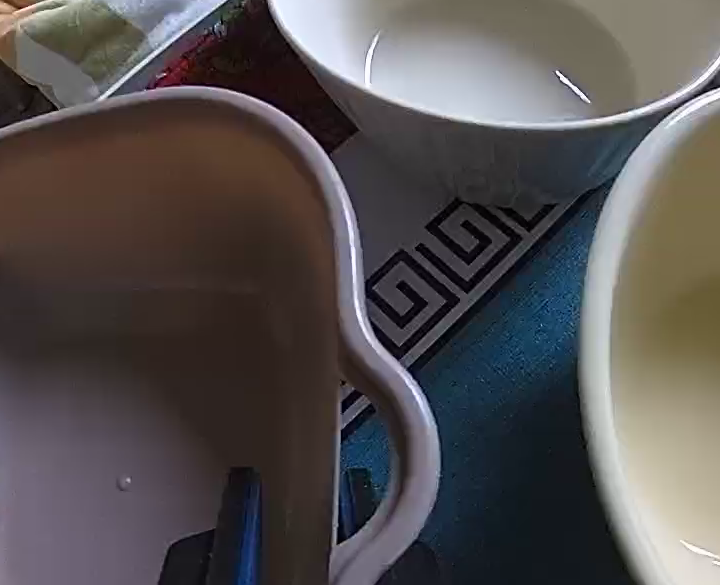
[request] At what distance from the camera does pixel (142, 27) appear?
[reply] About 505 mm.
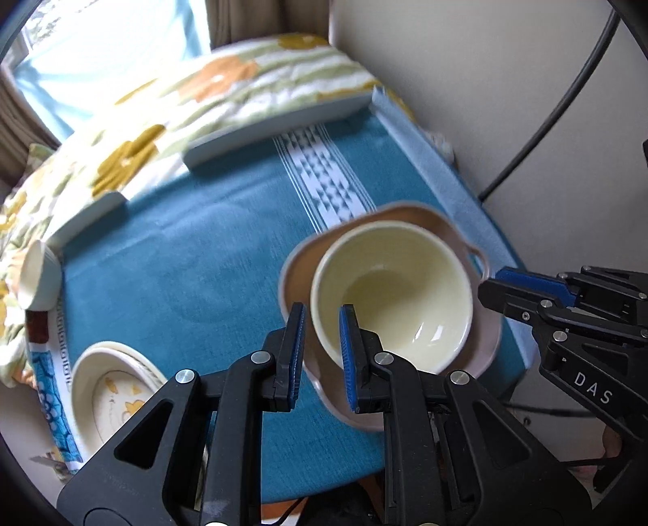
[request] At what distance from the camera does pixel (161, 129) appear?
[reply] About 639 mm.
